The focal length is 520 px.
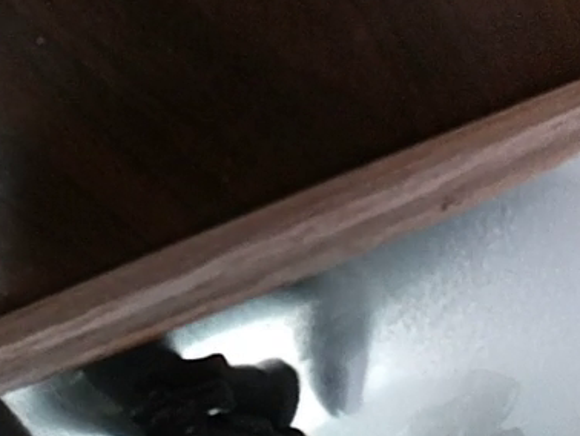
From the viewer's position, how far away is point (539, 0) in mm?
74

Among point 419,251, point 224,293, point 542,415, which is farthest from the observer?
point 542,415

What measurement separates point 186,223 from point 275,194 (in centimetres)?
1.4

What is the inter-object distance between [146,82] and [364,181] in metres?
0.033

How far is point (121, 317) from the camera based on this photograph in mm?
65

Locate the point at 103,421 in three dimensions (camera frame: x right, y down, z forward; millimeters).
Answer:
(-34, 38, 87)

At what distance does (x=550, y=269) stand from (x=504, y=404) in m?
0.041

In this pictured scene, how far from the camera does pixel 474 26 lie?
73 mm

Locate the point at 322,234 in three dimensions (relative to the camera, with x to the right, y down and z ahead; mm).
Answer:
(4, 2, 68)

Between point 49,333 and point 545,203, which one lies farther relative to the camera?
point 545,203

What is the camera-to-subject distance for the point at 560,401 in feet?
0.418

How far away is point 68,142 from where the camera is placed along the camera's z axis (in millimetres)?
65

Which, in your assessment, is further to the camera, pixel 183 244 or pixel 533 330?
pixel 533 330

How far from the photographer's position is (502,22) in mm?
74

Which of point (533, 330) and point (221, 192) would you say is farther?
point (533, 330)

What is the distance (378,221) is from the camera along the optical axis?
0.067m

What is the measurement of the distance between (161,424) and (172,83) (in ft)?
0.189

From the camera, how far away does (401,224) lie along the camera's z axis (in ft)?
0.218

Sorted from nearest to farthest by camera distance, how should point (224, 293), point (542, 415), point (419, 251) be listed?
1. point (224, 293)
2. point (419, 251)
3. point (542, 415)

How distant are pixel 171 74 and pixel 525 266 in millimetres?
77

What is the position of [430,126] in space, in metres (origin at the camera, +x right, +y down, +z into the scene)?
(0.022, -0.014, 0.078)

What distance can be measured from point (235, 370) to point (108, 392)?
0.023 meters

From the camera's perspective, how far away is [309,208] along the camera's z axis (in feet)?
0.237
